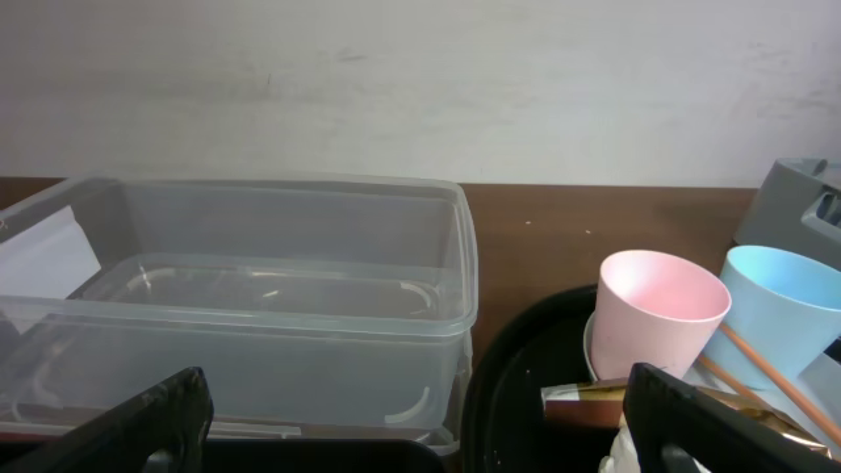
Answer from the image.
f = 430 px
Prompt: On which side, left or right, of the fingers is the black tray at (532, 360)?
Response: right

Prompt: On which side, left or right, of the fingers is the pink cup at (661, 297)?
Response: right

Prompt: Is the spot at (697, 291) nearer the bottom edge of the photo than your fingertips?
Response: no

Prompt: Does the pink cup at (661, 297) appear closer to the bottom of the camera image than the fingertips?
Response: no

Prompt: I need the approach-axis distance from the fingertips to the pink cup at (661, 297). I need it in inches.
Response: 7.3

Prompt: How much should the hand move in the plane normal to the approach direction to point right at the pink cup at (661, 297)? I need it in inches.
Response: right: 6.9, down: 4.0

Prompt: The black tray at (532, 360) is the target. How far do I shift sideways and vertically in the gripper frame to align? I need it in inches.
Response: right: 3.4, down: 6.2

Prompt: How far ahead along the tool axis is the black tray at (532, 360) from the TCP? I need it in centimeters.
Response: 18.3

